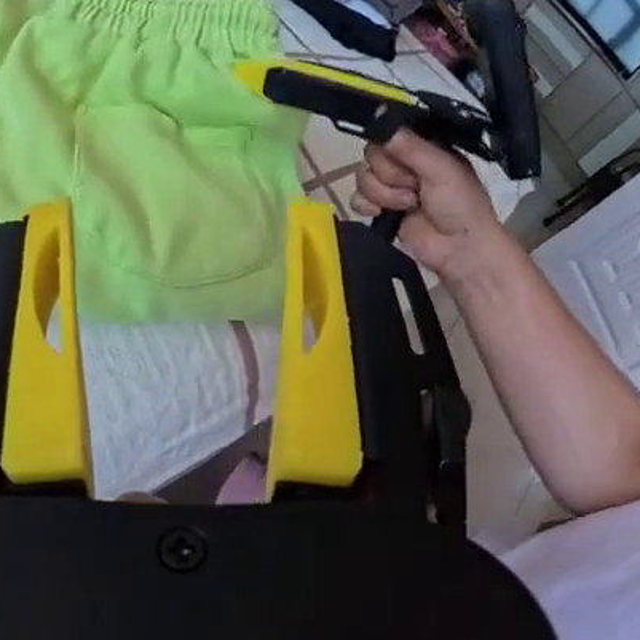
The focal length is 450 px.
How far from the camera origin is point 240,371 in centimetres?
34.2

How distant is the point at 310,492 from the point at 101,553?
1.33 inches

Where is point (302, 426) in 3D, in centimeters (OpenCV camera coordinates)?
(-0.2, 1.8, 7.6)

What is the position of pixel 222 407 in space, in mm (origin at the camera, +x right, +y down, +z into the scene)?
(-69, 66, 331)

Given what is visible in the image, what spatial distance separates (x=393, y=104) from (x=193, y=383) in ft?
0.742

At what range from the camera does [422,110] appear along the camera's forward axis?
0.262 meters

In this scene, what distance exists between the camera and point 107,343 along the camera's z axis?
0.266 meters

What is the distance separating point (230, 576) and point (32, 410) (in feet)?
0.136

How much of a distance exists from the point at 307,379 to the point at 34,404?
0.048 meters

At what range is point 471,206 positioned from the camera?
11.37 inches

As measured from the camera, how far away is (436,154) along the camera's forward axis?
0.899 feet

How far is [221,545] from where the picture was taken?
55mm

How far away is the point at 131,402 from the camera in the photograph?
273mm

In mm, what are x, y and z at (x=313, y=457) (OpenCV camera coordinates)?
(0, 22, 74)

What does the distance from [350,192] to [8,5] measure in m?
0.398

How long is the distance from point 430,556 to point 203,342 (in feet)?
0.906

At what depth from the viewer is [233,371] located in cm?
33.7

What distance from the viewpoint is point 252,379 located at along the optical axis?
35.2 centimetres
